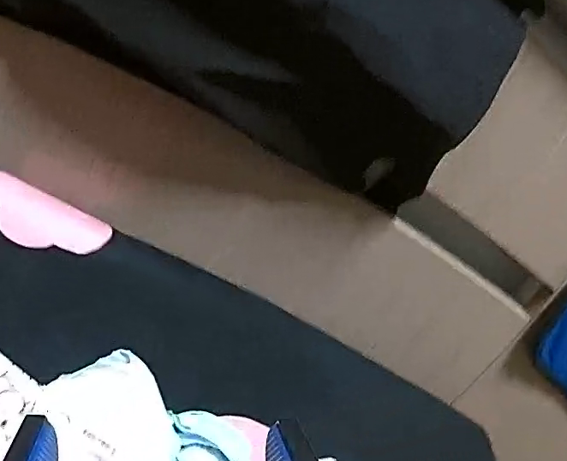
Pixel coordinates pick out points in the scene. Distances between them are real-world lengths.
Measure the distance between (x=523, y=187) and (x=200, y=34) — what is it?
0.760 feet

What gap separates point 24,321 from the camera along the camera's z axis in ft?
0.73

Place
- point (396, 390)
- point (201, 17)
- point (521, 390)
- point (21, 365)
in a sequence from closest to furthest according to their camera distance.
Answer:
point (21, 365)
point (201, 17)
point (396, 390)
point (521, 390)

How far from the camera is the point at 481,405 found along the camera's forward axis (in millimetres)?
415

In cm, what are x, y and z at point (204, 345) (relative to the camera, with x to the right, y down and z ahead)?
(-4.3, 6.3, 28.2)

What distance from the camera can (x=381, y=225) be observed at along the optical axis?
343 millimetres

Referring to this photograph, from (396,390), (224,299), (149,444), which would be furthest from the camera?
(396,390)

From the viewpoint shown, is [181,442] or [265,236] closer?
[181,442]

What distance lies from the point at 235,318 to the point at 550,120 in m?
0.25

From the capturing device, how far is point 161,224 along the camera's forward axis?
13.05 inches

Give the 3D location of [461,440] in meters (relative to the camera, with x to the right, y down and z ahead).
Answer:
(0.142, 0.152, 0.364)

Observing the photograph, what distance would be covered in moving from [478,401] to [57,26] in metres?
0.41

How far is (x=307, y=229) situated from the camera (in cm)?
34.0

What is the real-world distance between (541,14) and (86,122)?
0.969 ft

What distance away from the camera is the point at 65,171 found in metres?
0.31

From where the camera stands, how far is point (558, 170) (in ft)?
1.09

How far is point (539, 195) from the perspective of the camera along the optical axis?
13.41 inches

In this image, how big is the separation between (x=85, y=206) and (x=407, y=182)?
8.02 inches

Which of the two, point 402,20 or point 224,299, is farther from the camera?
point 224,299

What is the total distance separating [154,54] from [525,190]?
0.25m

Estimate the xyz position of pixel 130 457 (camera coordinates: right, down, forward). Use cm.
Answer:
(-4.8, 7.4, 15.6)

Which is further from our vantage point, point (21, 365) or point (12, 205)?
point (12, 205)

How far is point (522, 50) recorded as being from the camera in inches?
11.74
